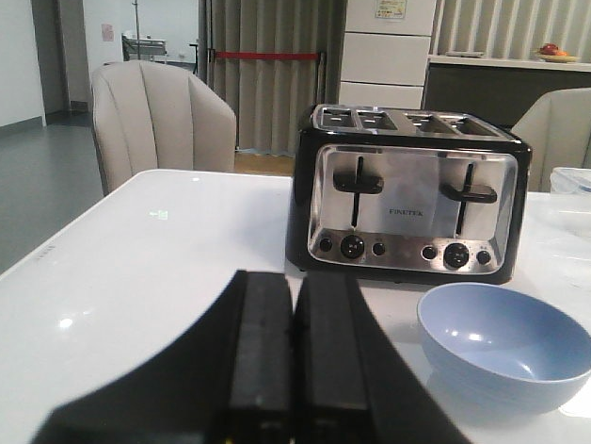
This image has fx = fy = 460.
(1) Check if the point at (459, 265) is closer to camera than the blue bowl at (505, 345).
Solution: no
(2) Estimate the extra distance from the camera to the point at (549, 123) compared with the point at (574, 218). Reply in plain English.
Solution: The point at (549, 123) sits 89 centimeters further back.
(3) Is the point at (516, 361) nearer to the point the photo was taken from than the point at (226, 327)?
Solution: no
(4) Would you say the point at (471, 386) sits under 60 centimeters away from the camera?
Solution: yes
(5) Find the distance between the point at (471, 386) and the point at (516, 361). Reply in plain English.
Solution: Estimated: 11 centimeters.
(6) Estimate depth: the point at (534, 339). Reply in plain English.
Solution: Somewhere near 42 centimeters.
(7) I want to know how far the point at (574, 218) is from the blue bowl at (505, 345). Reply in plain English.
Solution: My estimate is 45 centimeters.
